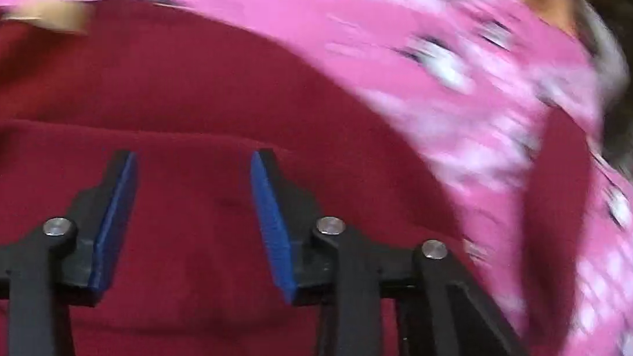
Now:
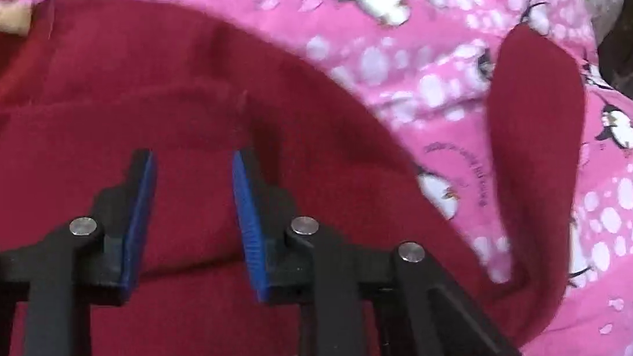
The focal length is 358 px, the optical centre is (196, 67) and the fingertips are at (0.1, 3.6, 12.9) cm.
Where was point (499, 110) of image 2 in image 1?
[533, 184]
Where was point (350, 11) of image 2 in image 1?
[413, 68]
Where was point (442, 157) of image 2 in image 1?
[479, 224]
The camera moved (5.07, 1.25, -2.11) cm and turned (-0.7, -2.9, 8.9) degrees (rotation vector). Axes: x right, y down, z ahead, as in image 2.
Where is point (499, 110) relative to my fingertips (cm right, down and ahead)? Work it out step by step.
In image 1: (533, 184)
Lens distortion: too large to triangulate
Estimated depth ≈ 15.7 cm
Right of the camera ≈ 18.3 cm
Down from the camera ≈ 2.6 cm
Offset = (right, down, depth) - fingertips = (18.3, 2.6, 15.7) - (0.1, 3.6, 12.9) = (18.2, -1.0, 2.8) cm
Between the fingers? no
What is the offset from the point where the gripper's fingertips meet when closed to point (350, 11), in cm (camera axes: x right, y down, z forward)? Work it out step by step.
In image 1: (413, 68)
Lens distortion: too large to triangulate
Estimated depth ≈ 21.8 cm
Right of the camera ≈ 10.1 cm
Down from the camera ≈ -3.7 cm
Offset = (right, down, depth) - fingertips = (10.1, -3.7, 21.8) - (0.1, 3.6, 12.9) = (10.0, -7.3, 8.9) cm
Between the fingers? no
